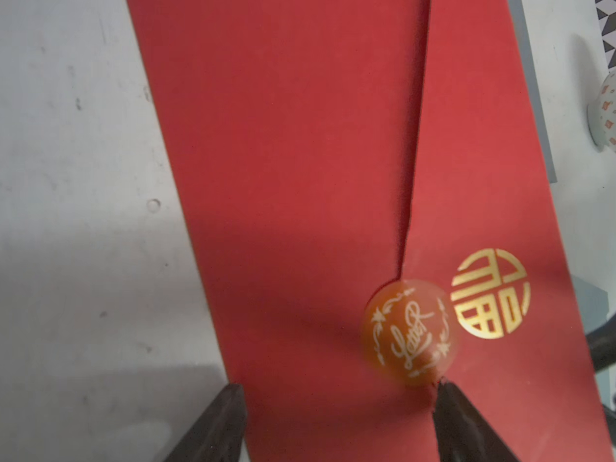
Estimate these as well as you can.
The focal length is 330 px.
**To grasp the round orange seal at [410, 341], what opening width is needed?**
2.9cm.

